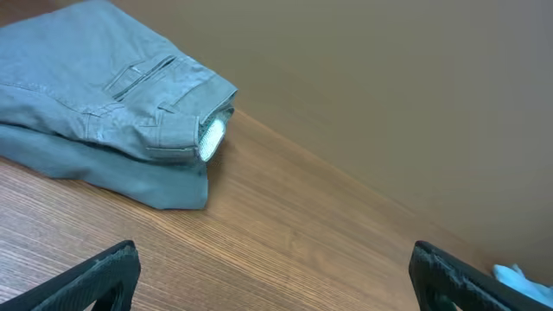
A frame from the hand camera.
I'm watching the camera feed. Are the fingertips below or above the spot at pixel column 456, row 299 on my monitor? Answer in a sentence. The fingertips appear above the spot at pixel column 456, row 299 in the shot.
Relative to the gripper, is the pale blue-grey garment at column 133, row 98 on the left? yes
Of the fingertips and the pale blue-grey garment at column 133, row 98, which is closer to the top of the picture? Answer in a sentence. The pale blue-grey garment at column 133, row 98 is closer to the top edge than the fingertips.
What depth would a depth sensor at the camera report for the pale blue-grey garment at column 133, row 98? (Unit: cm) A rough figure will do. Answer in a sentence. It's 32 cm away.
